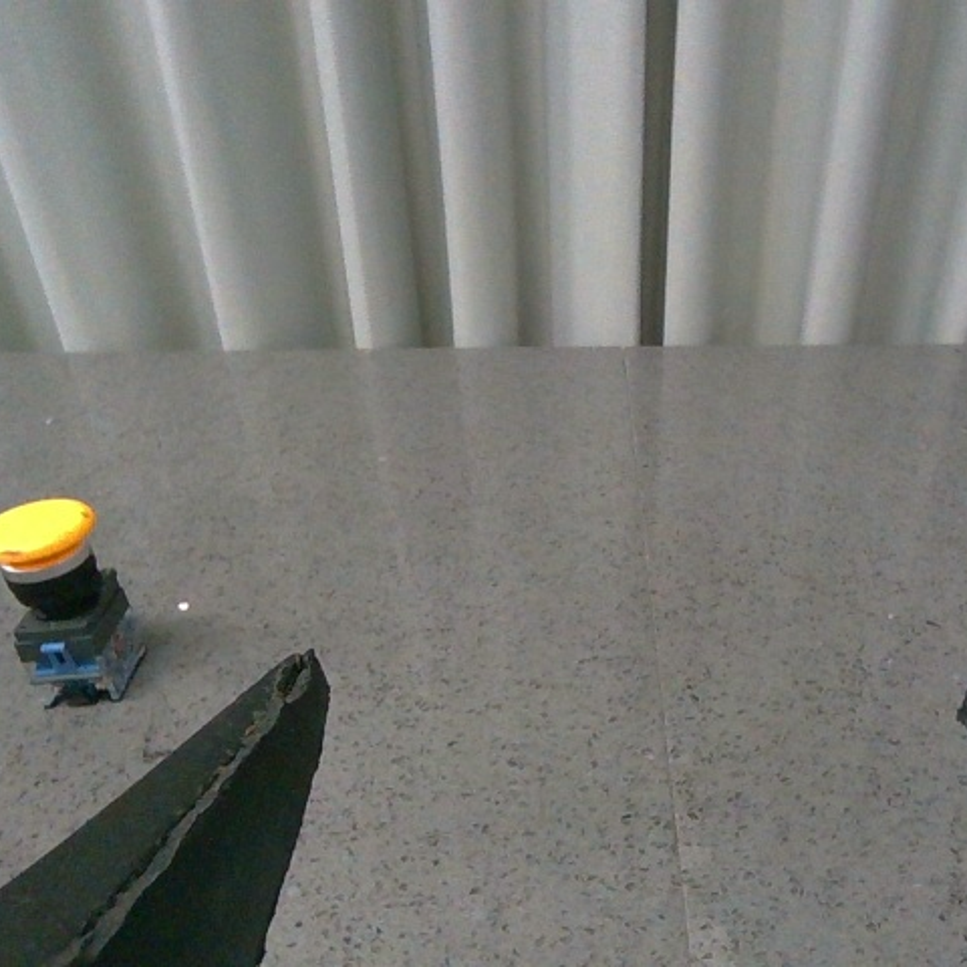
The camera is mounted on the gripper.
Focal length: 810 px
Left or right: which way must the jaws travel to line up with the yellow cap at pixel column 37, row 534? Pretty sure it's left.
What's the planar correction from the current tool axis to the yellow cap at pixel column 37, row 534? The gripper should go 7.6 in left and 3.3 in down.
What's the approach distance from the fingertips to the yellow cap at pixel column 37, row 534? I'd say 6.3 in.
